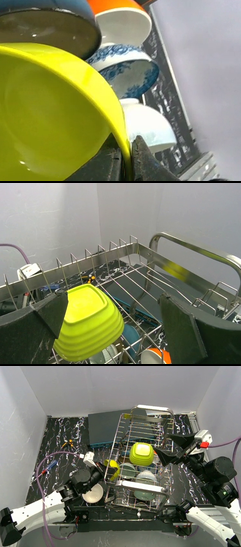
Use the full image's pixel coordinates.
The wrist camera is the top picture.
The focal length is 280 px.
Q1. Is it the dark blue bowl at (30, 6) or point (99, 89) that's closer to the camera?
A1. point (99, 89)

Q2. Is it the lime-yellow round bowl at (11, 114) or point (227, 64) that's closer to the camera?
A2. lime-yellow round bowl at (11, 114)

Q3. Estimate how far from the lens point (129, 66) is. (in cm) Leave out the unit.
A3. 38.4

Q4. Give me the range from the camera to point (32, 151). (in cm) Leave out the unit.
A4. 17.9

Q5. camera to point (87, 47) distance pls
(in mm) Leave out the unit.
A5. 300

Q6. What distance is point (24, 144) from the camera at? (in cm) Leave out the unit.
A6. 17.8

